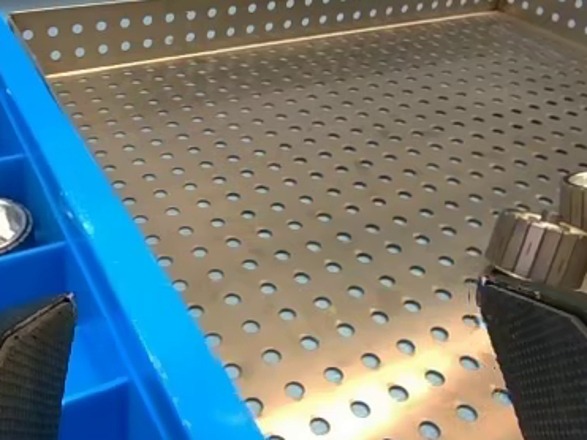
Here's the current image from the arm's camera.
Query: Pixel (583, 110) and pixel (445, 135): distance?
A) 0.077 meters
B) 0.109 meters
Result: B
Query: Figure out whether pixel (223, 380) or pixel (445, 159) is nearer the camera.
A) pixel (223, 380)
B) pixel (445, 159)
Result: A
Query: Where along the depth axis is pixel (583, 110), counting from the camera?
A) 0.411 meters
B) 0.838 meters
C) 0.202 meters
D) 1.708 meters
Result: A
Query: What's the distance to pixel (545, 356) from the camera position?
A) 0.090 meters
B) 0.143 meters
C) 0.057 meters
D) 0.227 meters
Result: A
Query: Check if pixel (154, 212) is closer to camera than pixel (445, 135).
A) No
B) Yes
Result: B
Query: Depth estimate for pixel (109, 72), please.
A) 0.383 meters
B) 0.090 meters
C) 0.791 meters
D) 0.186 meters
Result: A
